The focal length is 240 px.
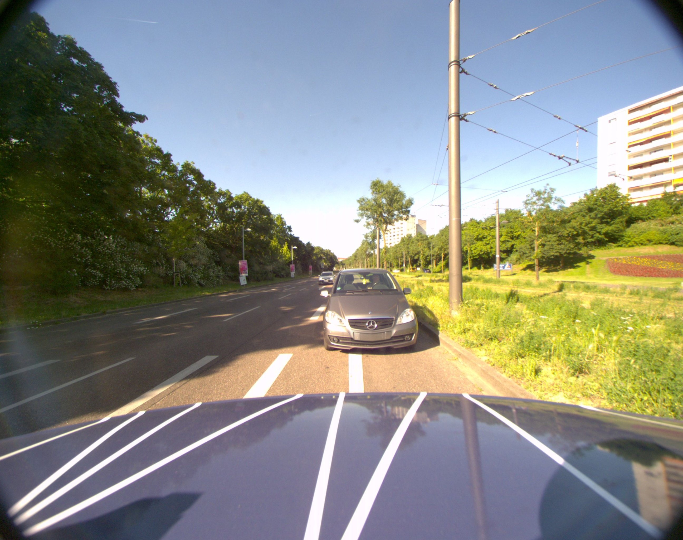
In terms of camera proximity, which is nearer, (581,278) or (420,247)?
(581,278)

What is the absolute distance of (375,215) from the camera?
20.4m

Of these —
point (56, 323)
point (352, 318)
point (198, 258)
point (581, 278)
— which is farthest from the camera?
point (581, 278)

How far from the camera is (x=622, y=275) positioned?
27.8m

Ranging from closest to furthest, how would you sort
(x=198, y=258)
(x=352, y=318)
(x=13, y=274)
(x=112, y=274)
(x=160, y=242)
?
(x=352, y=318) → (x=13, y=274) → (x=112, y=274) → (x=160, y=242) → (x=198, y=258)

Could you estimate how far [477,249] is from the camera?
46.3 m

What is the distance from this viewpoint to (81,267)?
1328 centimetres

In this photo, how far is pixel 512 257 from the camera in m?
45.4

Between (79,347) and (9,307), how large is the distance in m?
7.87

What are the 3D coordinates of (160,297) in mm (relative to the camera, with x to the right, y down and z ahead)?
(-11909, 1610, 15661)

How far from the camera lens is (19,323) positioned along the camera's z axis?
8260 millimetres

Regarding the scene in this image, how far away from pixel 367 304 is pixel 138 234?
2528cm

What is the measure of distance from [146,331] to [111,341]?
1089mm

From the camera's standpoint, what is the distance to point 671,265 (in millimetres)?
27327

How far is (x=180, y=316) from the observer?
9715 mm

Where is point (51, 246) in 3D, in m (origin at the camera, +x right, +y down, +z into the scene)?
(-14.66, -1.29, 12.09)

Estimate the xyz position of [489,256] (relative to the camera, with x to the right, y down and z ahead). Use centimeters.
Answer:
(2853, -309, 4678)

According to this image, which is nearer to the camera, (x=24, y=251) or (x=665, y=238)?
(x=24, y=251)

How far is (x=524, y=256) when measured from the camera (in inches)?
1444

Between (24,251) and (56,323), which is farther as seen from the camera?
(24,251)

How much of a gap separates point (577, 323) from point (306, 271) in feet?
240

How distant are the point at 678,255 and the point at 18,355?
177 ft

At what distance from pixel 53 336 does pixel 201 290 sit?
12805 millimetres
